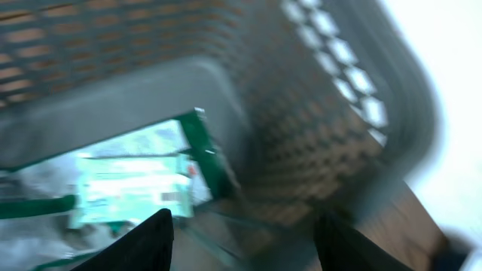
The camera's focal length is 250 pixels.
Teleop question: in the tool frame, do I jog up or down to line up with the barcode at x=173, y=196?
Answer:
down
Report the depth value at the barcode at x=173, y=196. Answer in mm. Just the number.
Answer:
319
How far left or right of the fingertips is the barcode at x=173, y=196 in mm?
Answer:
left 90
